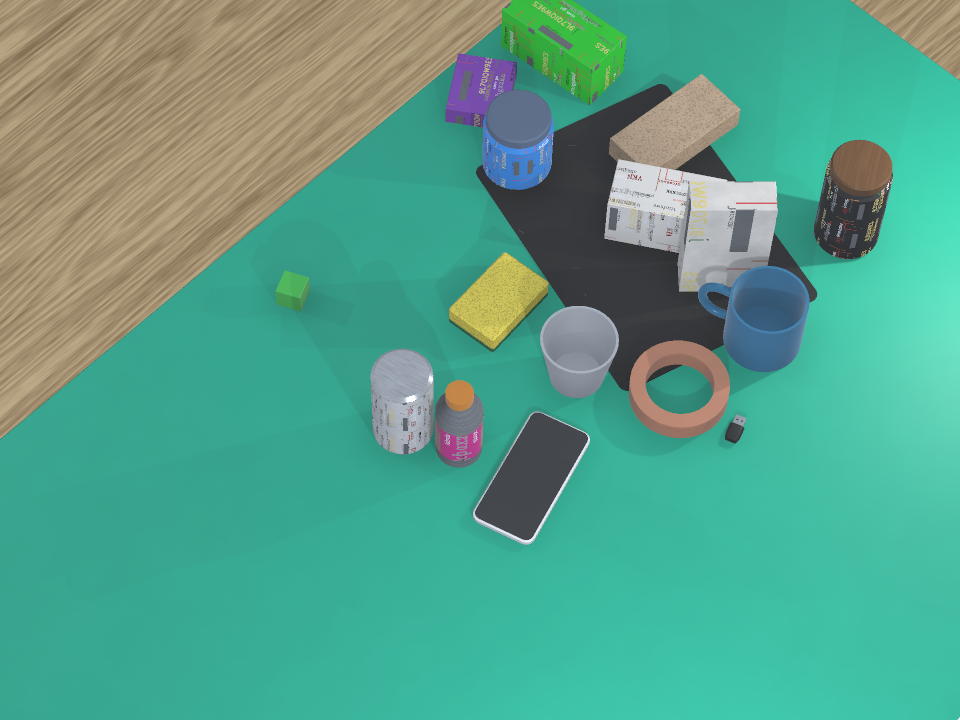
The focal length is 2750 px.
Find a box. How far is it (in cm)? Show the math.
Location: (725, 231)
Endpoints: (681, 236), (772, 236)
Size in pixels = 772 - 681 = 91 px
True size ≈ 9.9 cm
Depth = focal length × true size / size in pixels = 2750 × 9.9 / 91 = 299.2 cm
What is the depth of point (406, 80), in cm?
424.6
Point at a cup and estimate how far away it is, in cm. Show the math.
Location: (578, 349)
Endpoints: (570, 307), (593, 392)
Size in pixels = √((593 - 570)² + (392 - 307)²) = 88 px
True size ≈ 9.6 cm
Depth = focal length × true size / size in pixels = 2750 × 9.6 / 88 = 300.0 cm
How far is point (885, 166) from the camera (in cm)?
301.2
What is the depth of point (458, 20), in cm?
430.5
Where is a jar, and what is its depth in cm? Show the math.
Location: (517, 140)
Endpoints: (516, 189), (519, 90)
Size in pixels = √((519 - 516)² + (189 - 90)²) = 99 px
True size ≈ 11.5 cm
Depth = focal length × true size / size in pixels = 2750 × 11.5 / 99 = 319.4 cm
